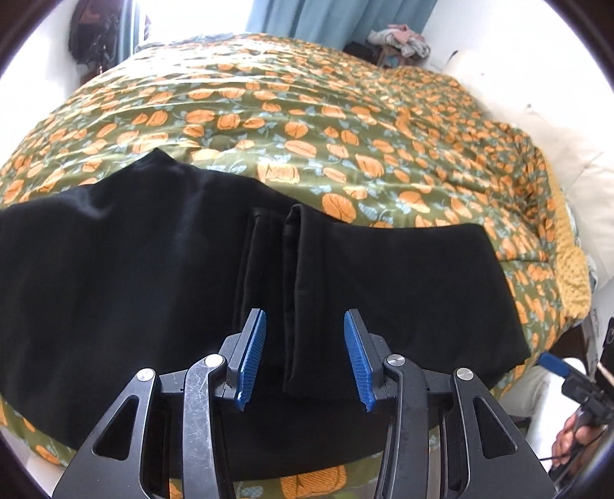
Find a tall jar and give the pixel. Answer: I can't answer that: there isn't a tall jar in the photo.
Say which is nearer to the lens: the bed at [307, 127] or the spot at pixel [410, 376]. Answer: Should be the spot at pixel [410, 376].
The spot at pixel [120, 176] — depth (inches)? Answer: Maybe 6.1 inches.
